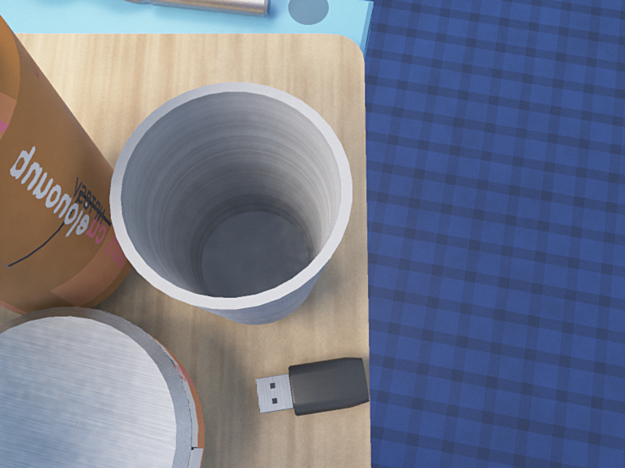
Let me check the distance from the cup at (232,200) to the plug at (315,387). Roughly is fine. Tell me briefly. They're about 7 cm apart.
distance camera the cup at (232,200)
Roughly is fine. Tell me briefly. 26 cm.
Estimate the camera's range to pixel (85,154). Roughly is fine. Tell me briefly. Roughly 20 cm from the viewpoint.
